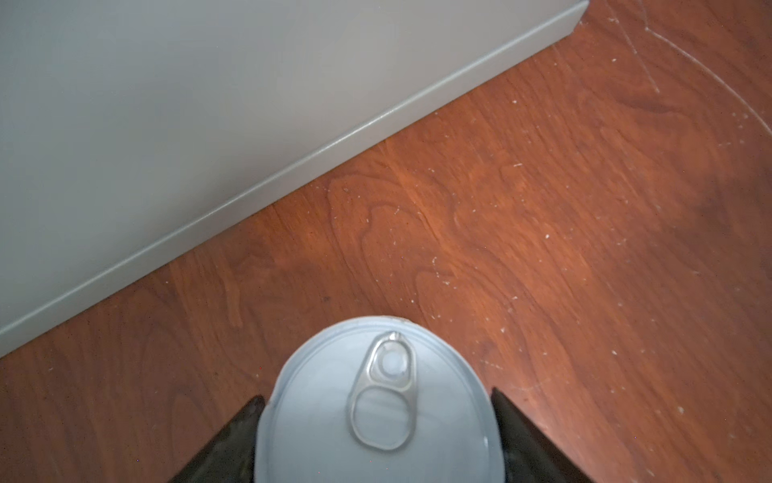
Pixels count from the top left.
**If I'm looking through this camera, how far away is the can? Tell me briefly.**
8.6 centimeters from the camera.

